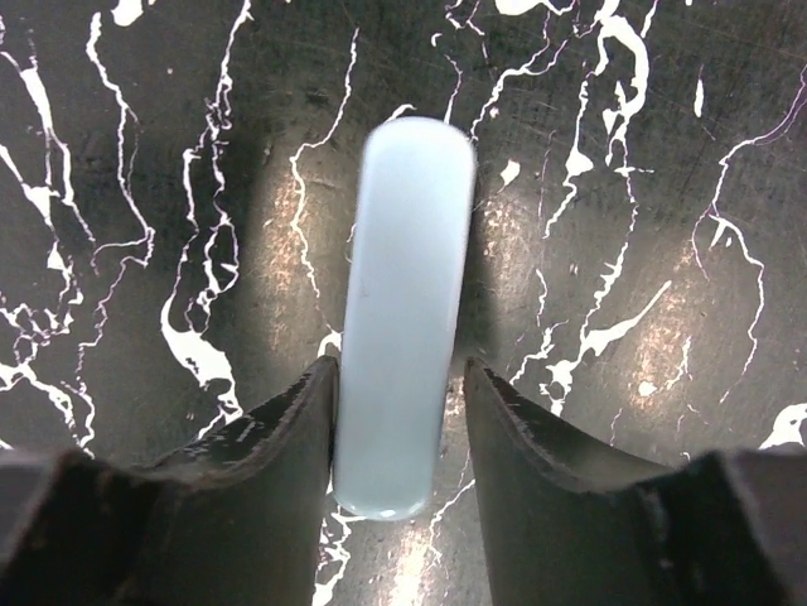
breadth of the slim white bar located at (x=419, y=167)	2.9 cm.
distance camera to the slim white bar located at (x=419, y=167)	12.3 cm.
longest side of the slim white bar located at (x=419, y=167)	10.8 cm.
